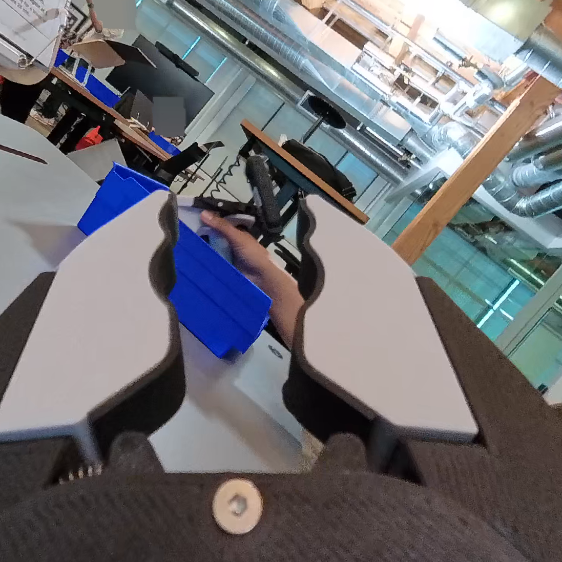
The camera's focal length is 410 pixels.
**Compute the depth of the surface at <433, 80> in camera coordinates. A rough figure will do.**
452 centimeters

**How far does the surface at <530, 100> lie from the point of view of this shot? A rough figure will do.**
291 centimeters

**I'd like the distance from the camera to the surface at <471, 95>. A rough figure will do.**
321 centimeters

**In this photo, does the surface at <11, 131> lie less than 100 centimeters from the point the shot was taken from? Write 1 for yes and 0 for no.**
1

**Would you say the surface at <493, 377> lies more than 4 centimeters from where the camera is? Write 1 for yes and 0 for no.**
1

